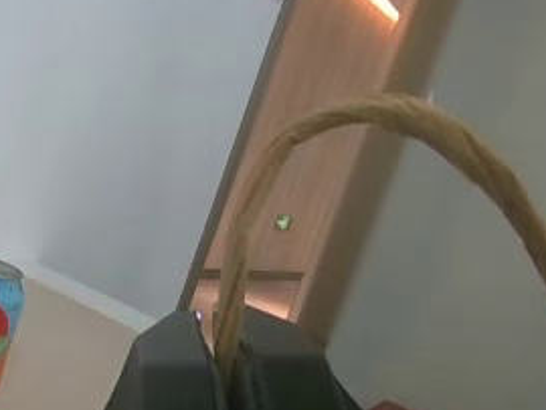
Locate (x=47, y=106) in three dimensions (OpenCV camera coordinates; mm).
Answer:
(-262, -117, 917)

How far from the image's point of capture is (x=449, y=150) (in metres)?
0.08

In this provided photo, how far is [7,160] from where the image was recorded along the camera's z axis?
0.88 m

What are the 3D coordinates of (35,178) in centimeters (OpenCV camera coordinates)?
(-28.4, -3.4, 93.5)

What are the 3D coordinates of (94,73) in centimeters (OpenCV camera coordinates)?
(-22.1, -16.3, 98.1)

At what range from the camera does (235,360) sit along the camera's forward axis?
77 mm

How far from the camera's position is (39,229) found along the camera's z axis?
0.97 meters

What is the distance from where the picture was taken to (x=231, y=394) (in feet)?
0.24

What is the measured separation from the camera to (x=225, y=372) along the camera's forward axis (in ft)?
0.25

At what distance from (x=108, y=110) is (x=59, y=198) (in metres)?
0.13

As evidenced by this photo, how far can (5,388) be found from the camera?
0.54 metres

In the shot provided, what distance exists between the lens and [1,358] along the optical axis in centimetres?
50.2

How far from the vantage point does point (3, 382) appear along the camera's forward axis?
552mm
